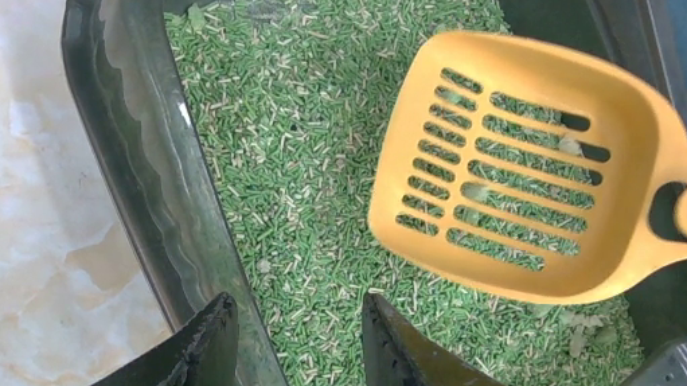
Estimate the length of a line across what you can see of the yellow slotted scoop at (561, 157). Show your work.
Actual size ≈ 9.8 cm
Opposite edges: (526, 300), (587, 56)
Size in the image = √((587 − 526)² + (300 − 56)²) = 252 px
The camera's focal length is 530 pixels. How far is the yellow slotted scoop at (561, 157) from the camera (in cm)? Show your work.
Depth = focal length × actual size ÷ size in the image = 530 × 9.8 ÷ 252 = 20.6 cm
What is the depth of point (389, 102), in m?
0.28
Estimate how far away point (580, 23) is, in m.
0.27
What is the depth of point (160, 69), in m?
0.17
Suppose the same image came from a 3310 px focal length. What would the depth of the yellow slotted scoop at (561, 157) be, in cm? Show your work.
Depth = focal length × actual size ÷ size in the image = 3310 × 9.8 ÷ 252 = 128.7 cm
